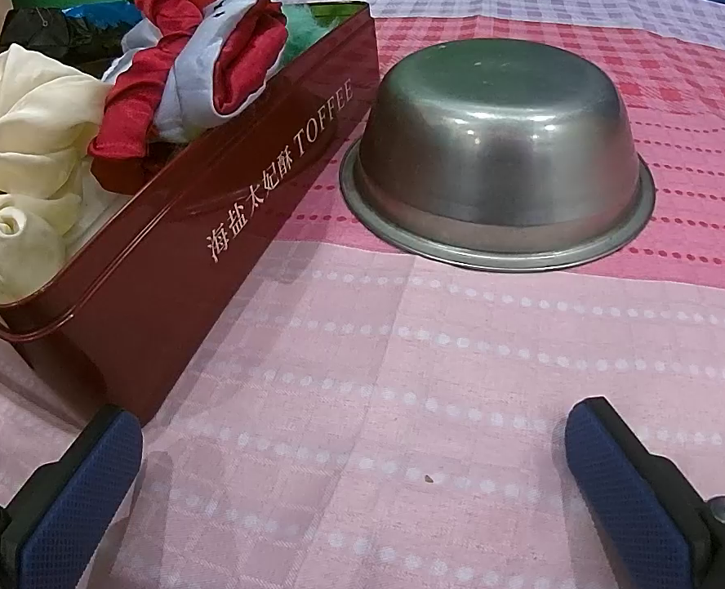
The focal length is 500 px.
The dark red tin box at (227, 238) vs the point at (375, 372): how much deeper into the scene is the first? -> 2.3 cm
Depth of the cream cloth at (6, 165) from the viewer? -> 12.7 cm
Of the point at (229, 586) and the point at (14, 292), which is a longer way from the camera? -> the point at (14, 292)
The point at (609, 449) from the dark red tin box at (227, 238), distance? -> 12.8 cm
Estimate the camera's range to the upturned steel bowl at (496, 173). -> 15.5 cm
Of the two, the point at (201, 347) and the point at (609, 449), which one is farther back? -> the point at (201, 347)
What distance is the point at (606, 379) from the camera at? -> 12.7 cm
Quick one: depth of the point at (178, 403)? -> 13.9 cm
